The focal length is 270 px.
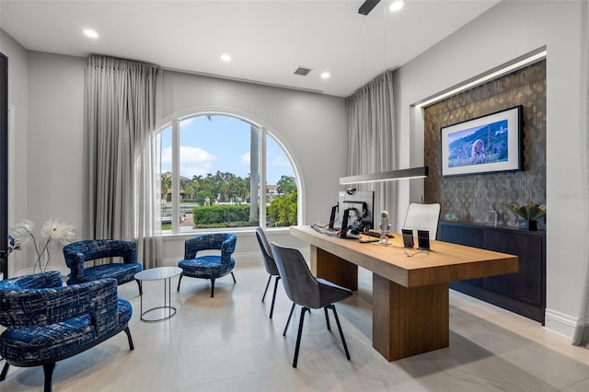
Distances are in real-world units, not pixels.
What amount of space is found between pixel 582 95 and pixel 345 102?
3783 millimetres

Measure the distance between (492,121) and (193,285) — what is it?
427cm

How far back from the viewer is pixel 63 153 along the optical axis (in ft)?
12.6

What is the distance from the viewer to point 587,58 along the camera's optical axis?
7.02 ft

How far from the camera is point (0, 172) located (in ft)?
8.43

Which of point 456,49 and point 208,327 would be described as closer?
point 208,327

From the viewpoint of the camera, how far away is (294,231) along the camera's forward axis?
11.7 ft

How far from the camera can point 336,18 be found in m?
3.09

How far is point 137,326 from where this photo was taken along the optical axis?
98.6 inches

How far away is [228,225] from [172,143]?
1.75 metres

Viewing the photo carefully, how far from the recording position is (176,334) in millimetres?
2352

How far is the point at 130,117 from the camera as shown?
4016 mm

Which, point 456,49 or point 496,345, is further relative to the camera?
point 456,49

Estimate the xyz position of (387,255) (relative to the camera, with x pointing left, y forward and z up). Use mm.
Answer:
(-691, 1962, -439)

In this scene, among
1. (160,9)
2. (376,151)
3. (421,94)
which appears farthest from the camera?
(376,151)

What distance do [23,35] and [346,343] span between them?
523 cm

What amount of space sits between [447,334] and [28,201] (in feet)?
17.5

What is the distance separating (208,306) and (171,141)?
9.59ft

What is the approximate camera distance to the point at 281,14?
9.87 feet

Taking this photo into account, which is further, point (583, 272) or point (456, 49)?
point (456, 49)

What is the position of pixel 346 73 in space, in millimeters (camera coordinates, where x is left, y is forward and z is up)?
(-878, 4477, 2075)

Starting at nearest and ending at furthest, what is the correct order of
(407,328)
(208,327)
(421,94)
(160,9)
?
(407,328) → (208,327) → (160,9) → (421,94)

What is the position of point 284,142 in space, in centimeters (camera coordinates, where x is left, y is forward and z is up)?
(19, 513, 104)
